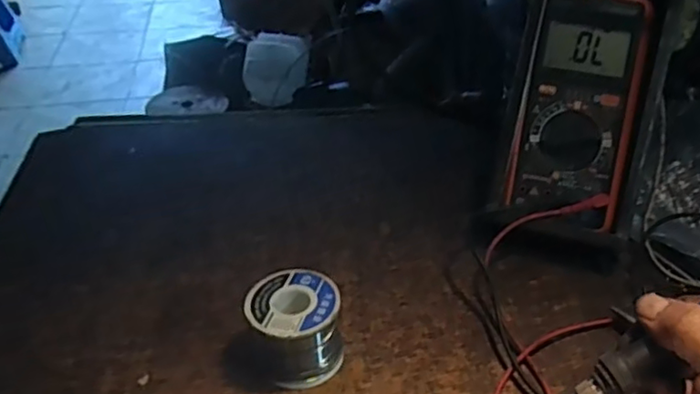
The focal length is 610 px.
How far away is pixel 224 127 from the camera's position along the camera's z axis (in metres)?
0.62

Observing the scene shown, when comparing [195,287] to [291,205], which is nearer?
[195,287]

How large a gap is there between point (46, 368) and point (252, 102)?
179.6 cm

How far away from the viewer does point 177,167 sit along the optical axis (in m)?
0.56

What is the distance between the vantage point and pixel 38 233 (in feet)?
1.63

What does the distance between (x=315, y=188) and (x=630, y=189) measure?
0.837ft

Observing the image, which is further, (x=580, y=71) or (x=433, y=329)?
(x=580, y=71)

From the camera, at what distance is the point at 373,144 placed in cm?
58.4

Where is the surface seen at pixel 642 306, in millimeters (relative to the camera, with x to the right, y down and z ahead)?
(143, 53, 272)

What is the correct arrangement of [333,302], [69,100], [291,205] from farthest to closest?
[69,100]
[291,205]
[333,302]

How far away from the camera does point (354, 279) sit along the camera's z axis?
0.44 metres

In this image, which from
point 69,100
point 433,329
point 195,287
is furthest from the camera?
point 69,100

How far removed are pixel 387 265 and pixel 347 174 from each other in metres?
0.12

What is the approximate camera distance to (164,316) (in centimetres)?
42.3

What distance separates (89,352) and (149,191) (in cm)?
16.3

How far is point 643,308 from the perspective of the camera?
0.27 meters

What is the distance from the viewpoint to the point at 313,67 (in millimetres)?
2075

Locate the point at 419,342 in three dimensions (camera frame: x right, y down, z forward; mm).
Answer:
(45, 95, 391)

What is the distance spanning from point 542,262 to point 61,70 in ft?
8.45

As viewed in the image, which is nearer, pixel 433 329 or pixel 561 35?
pixel 433 329

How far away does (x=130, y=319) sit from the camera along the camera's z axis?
423 millimetres

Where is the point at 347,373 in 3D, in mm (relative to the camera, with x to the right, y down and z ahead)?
(-1, 110, 376)

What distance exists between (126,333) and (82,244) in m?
0.10
